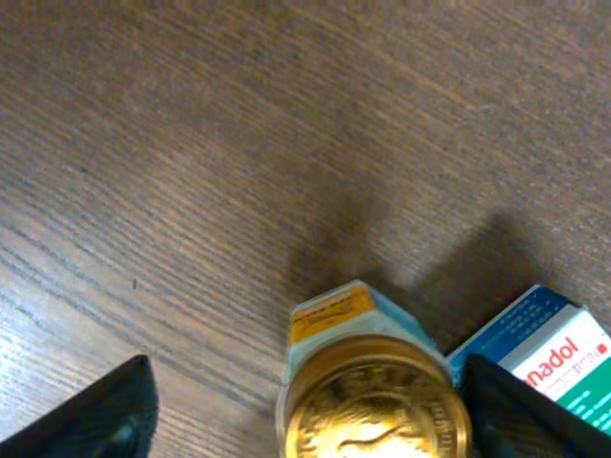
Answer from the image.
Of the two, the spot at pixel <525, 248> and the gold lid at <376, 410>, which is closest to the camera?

gold lid at <376, 410>

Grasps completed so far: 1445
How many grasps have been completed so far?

1445 grasps

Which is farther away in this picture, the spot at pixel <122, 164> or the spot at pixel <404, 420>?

spot at pixel <122, 164>

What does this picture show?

A jar with a shiny gold lid and a blue, white and green box sit on a dark wood-grain surface, with dark gripper fingers at the bottom edge.

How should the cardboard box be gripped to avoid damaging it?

Hold it gently by its opposite sides so it doesn't get crushed.

